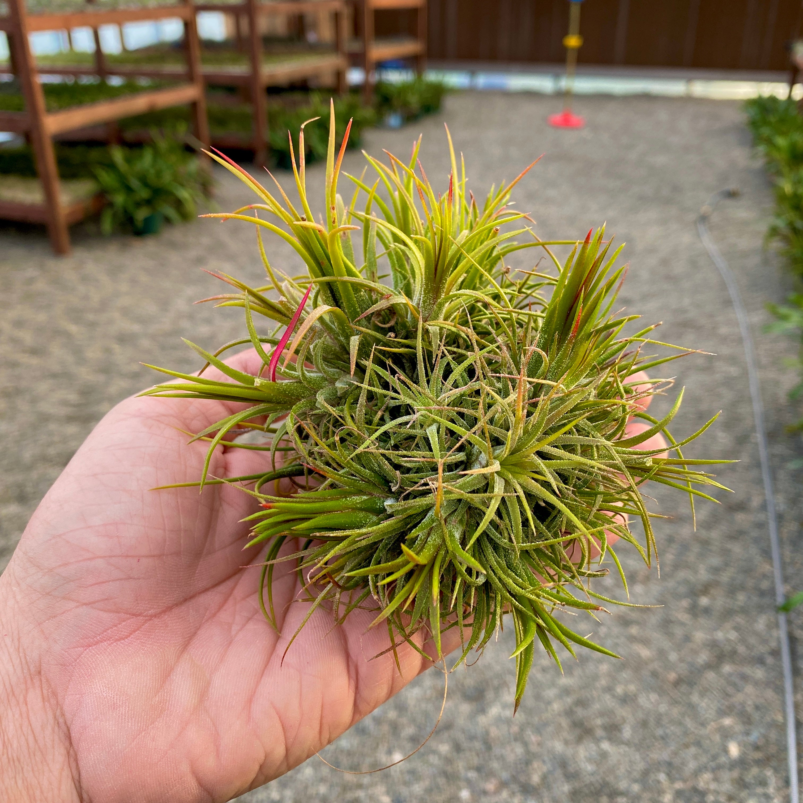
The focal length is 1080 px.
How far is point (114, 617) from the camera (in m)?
0.286
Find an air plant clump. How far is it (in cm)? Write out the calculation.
Location: (438, 411)
Edge pixels: (222, 158), (603, 652)
Span in the image = √((603 − 222)² + (652 − 158)²) = 624 px
Physical span ≈ 15.8 cm
Distance = focal length × physical span ÷ span in the image = 1080 × 15.8 ÷ 624 = 27.3 cm
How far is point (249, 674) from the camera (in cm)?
28.6
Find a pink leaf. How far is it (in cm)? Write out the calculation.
Location: (286, 337)
Edge pixels: (270, 380), (311, 283)
Span in the image = √((311 − 270)² + (380 − 283)²) = 105 px
Physical span ≈ 2.6 cm
Distance = focal length × physical span ÷ span in the image = 1080 × 2.6 ÷ 105 = 26.7 cm
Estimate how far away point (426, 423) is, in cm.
27.0
